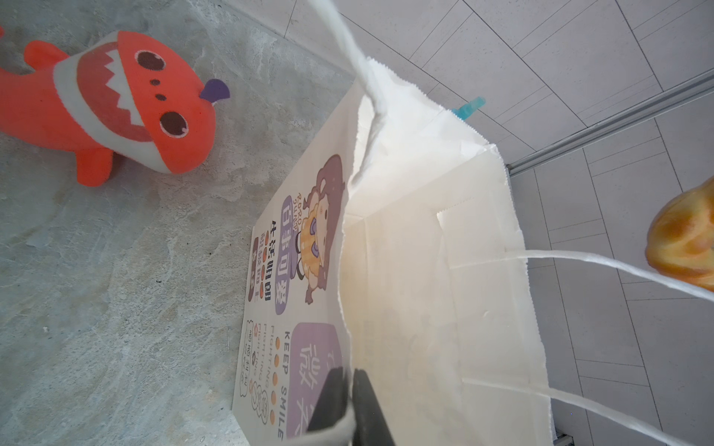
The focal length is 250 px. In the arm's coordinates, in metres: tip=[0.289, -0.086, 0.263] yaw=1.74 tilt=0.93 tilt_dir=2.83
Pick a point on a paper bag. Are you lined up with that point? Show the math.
Paper bag: at (335, 314)
Spot straight below the gripper: (306, 365)
Gap right in the image ≈ -0.006 m, after correcting for the viewing angle (in raw pixels, the point is right of the landing spot)
Gap up in the image ≈ 0.021 m
Image right, in the arm's axes = (cos(yaw), sin(yaw)) = (cos(1.74), sin(1.74)) = (-0.168, 0.986)
Image up, in the arm's axes = (-sin(yaw), cos(yaw)) = (-0.986, -0.168)
Move = gap right · image right + gap up · image up = -0.006 · (-0.168, 0.986) + 0.021 · (-0.986, -0.168) = (-0.020, -0.009) m
New position = tip + move = (0.289, -0.086) + (-0.020, -0.009) = (0.269, -0.095) m
Distance to move = √((-0.020)² + (-0.009)²) = 0.022 m
Lined up (within 0.02 m)? 0.022 ≥ 0.02, so no
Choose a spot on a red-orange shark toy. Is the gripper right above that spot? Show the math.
Red-orange shark toy: at (122, 98)
Spot straight below the gripper: (306, 365)
Gap right in the image ≈ -0.131 m
Gap up in the image ≈ 0.198 m
Image right, in the arm's axes = (cos(yaw), sin(yaw)) = (cos(1.74), sin(1.74)) = (-0.168, 0.986)
Image up, in the arm's axes = (-sin(yaw), cos(yaw)) = (-0.986, -0.168)
Move = gap right · image right + gap up · image up = -0.131 · (-0.168, 0.986) + 0.198 · (-0.986, -0.168) = (-0.173, -0.162) m
New position = tip + move = (0.289, -0.086) + (-0.173, -0.162) = (0.116, -0.248) m
Distance to move = √((-0.173)² + (-0.162)²) = 0.237 m
Lined up (within 0.02 m)? 0.237 ≥ 0.02, so no
